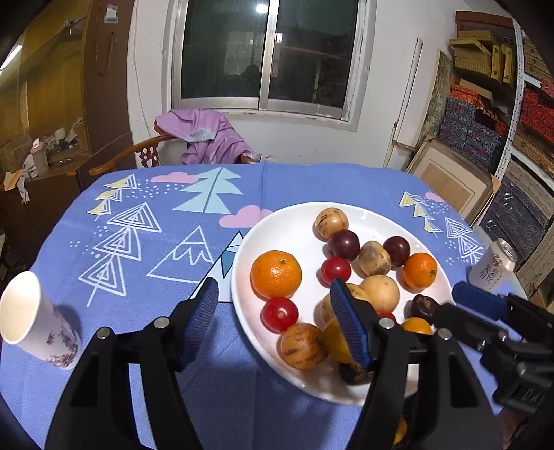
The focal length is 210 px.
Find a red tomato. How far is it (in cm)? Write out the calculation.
Location: (279, 314)
Edges: (263, 325), (294, 303)
Apparent size = √((294 − 263)² + (325 − 303)²) = 38 px
True size ≈ 3.0 cm
Distance = focal length × true size / apparent size = 210 × 3.0 / 38 = 16.6 cm
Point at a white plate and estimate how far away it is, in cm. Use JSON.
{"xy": [298, 225], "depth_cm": 27.0}
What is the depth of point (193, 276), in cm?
21.5
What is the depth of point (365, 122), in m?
1.134
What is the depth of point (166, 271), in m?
0.216
